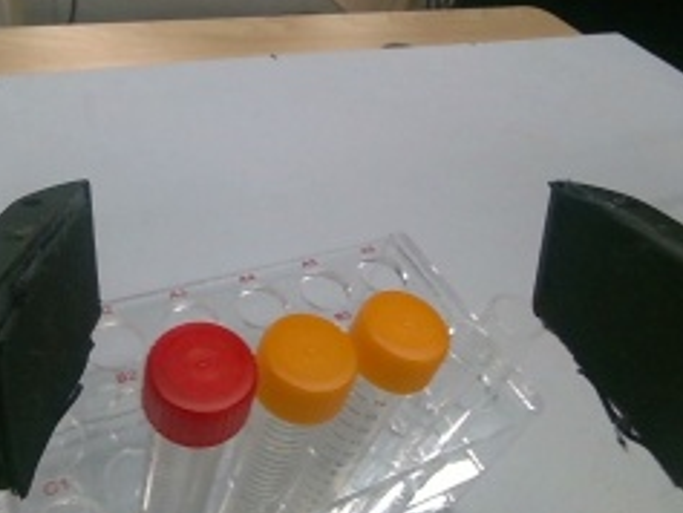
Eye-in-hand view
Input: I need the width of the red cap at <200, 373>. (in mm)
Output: 20 mm.
